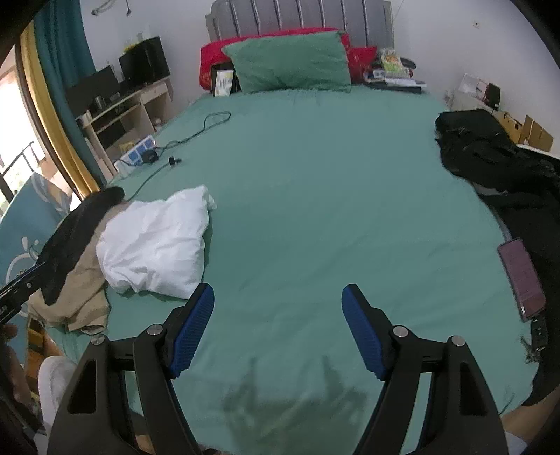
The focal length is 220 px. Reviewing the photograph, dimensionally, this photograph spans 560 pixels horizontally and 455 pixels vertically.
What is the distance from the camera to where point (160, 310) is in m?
0.285

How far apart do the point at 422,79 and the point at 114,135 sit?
2.790m

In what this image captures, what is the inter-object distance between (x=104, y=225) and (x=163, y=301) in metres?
0.227

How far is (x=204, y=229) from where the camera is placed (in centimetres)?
32.7

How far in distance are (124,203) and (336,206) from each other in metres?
0.478

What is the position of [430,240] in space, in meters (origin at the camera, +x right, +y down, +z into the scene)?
(0.252, 0.013, 0.292)

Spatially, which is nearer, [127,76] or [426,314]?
[426,314]

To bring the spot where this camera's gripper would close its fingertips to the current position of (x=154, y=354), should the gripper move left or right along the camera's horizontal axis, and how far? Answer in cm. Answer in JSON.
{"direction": "left", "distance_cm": 4.5}

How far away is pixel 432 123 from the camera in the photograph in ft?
1.890

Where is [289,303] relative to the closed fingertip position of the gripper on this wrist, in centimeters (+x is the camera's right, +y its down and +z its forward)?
(1.4, 5.6, 14.0)

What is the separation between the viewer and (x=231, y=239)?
35.6cm

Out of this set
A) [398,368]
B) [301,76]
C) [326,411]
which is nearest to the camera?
[398,368]

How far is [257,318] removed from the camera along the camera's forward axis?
0.262 metres

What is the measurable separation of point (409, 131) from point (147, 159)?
87.8 centimetres

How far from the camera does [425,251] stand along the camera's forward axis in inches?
11.07

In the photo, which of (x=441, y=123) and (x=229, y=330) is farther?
(x=441, y=123)

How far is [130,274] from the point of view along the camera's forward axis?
0.290 meters

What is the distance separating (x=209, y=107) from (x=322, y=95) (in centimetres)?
59.2

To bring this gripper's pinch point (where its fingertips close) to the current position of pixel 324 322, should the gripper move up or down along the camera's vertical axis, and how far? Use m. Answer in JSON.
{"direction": "down", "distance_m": 0.074}

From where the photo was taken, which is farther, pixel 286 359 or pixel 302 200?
pixel 302 200

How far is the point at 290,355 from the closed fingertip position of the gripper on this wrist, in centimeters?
14.5

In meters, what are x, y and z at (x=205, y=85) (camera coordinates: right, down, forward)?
(-0.485, -0.980, 1.129)

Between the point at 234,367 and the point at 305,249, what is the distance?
195 millimetres

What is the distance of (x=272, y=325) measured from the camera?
0.253 m

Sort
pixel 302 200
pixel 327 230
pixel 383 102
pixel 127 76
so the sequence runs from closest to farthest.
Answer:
pixel 327 230 < pixel 302 200 < pixel 383 102 < pixel 127 76

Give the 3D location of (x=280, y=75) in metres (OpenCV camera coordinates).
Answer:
(0.010, -0.818, 0.909)

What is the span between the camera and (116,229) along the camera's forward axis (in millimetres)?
314
